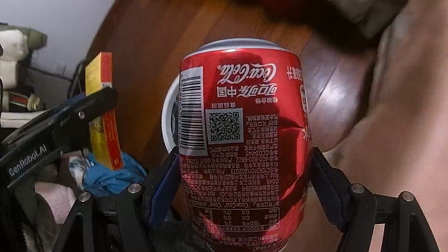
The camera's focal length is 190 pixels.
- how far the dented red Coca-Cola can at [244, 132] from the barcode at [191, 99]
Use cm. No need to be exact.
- ~3 cm.
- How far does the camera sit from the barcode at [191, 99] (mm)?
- ~90 mm.
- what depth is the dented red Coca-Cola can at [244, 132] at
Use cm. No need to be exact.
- ~8 cm.
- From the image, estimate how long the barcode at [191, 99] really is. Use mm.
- ~43 mm.
